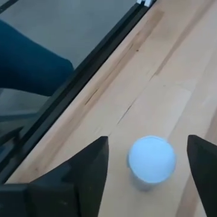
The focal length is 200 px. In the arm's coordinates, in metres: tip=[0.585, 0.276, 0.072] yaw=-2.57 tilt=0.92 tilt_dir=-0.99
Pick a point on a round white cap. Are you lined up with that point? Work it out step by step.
Round white cap: at (152, 159)
Spot straight below the gripper: (143, 142)
Offset right in the image ≈ 0.005 m
Offset up in the image ≈ -0.009 m
Image right, in the arm's axes = (cos(yaw), sin(yaw)) = (cos(-2.57), sin(-2.57)) = (-0.841, -0.541)
Image up, in the arm's axes = (-sin(yaw), cos(yaw)) = (0.541, -0.841)
Move = offset right × image right + offset up × image up = 0.005 × (-0.841, -0.541) + (-0.009) × (0.541, -0.841) = (-0.009, 0.005) m
New position = tip + move = (0.585, 0.276) + (-0.009, 0.005) = (0.576, 0.281) m
Length of the move = √((-0.009)² + 0.005²) = 0.010 m
Lined up (within 0.02 m)? 0.010 < 0.02, so yes
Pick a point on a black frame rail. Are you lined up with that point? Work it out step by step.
Black frame rail: at (69, 90)
Spot straight below the gripper: (143, 142)
Offset right in the image ≈ -0.067 m
Offset up in the image ≈ 0.080 m
Image right, in the arm's axes = (cos(yaw), sin(yaw)) = (cos(-2.57), sin(-2.57)) = (-0.841, -0.541)
Image up, in the arm's axes = (-sin(yaw), cos(yaw)) = (0.541, -0.841)
Move = offset right × image right + offset up × image up = -0.067 × (-0.841, -0.541) + 0.080 × (0.541, -0.841) = (0.100, -0.031) m
New position = tip + move = (0.585, 0.276) + (0.100, -0.031) = (0.685, 0.245) m
Length of the move = √(0.100² + (-0.031)²) = 0.105 m
Lined up (within 0.02 m)? 0.105 ≥ 0.02, so no
